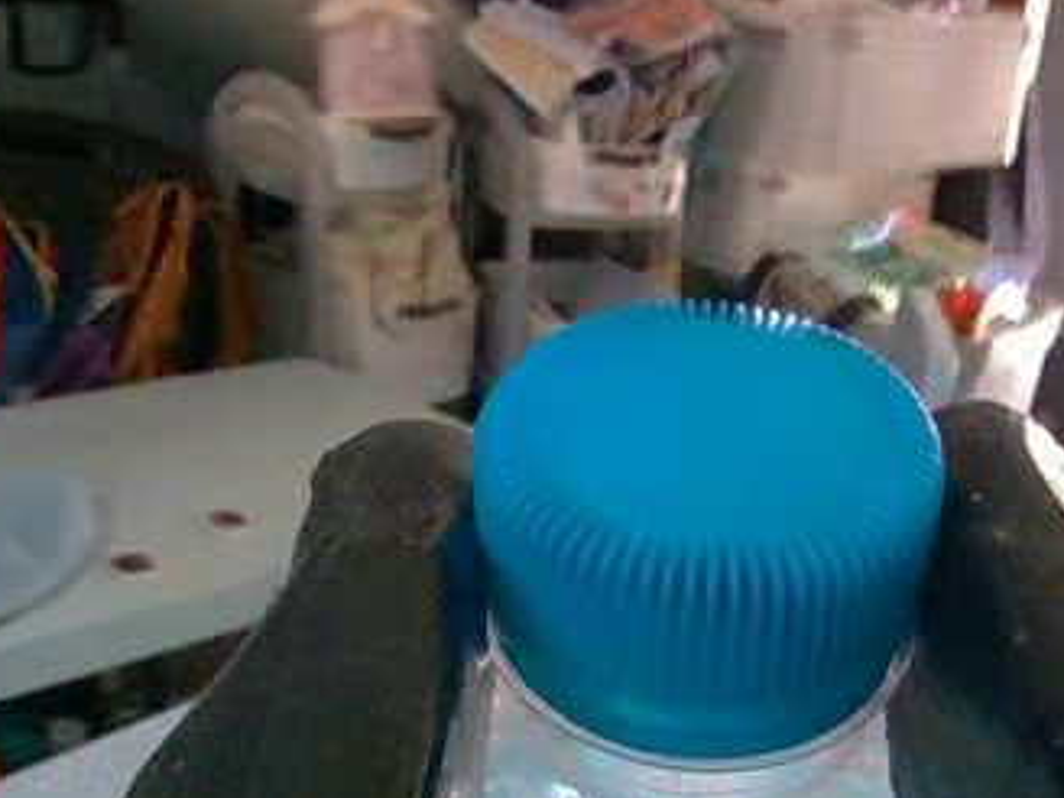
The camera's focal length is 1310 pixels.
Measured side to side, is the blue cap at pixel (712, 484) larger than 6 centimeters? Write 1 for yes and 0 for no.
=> 0
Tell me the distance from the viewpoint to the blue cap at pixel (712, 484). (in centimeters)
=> 7.9 centimeters
